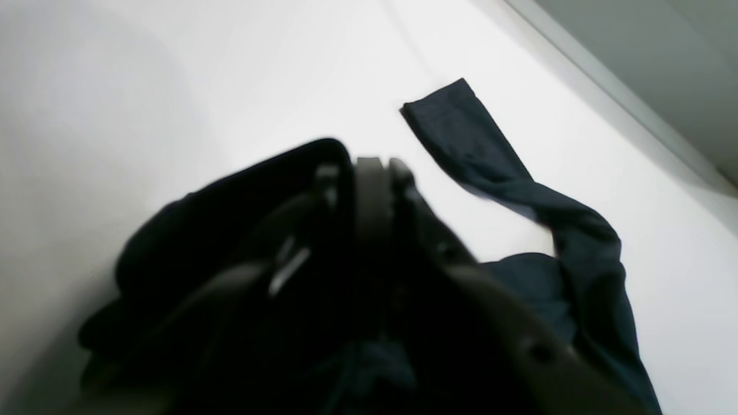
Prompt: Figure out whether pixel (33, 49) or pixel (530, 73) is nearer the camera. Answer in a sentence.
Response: Pixel (530, 73) and pixel (33, 49) differ in depth, and the closer of them is pixel (33, 49).

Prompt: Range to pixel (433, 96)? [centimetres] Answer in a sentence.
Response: The z-distance from the camera to pixel (433, 96) is 39.7 cm.

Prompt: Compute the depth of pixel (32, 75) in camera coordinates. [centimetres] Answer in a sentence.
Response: The image puts pixel (32, 75) at a depth of 22.6 cm.

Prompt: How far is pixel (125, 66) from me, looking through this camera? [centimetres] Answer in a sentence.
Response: From the lens, pixel (125, 66) is about 25.8 cm away.

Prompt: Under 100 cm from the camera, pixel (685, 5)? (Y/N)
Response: Y

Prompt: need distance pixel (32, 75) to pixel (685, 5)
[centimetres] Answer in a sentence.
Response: In the real scene, pixel (32, 75) and pixel (685, 5) are separated by 70.0 cm, point to point.

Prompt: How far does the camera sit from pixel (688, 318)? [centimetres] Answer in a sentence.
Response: The depth of pixel (688, 318) is 46.4 cm.

